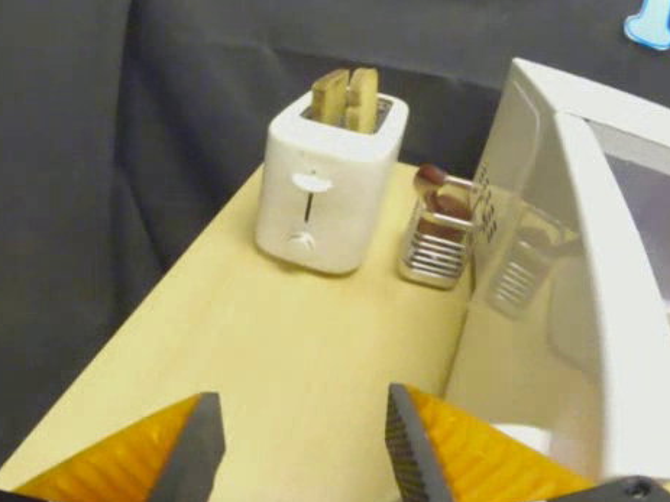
(1) How much distance separates the camera from the white toaster at pixel x=326, y=184?
(1) 87 inches
(2) 18 inches
(3) 39 inches
(4) 190 inches
Solution: 2
(2) I want to know how far point x=274, y=78 is from the camera.
(1) 9 inches
(2) 16 inches
(3) 5 inches
(4) 30 inches
Solution: 4
(3) Tell me which of the door at pixel x=622, y=329 and point x=204, y=61 sits nearer to the lens.
(1) point x=204, y=61
(2) the door at pixel x=622, y=329
Solution: 2
(4) Measure the straight-line distance from the door at pixel x=622, y=329 to the white toaster at pixel x=326, y=184.
(1) 21 inches
(2) 34 inches
(3) 9 inches
(4) 14 inches
Solution: 4
(5) Find the distance between point x=187, y=427 and the camera. (Unit: inches) Roughly is fine.
Solution: 5 inches.
(6) What is the Euclidean distance between point x=381, y=28 and point x=663, y=96?
(1) 24 inches
(2) 47 inches
Solution: 1
(7) dist point x=274, y=78 to point x=204, y=61?
(1) 2 inches
(2) 5 inches
Solution: 2
(8) Distance of point x=381, y=28 from the lens?
(1) 14 inches
(2) 28 inches
Solution: 2
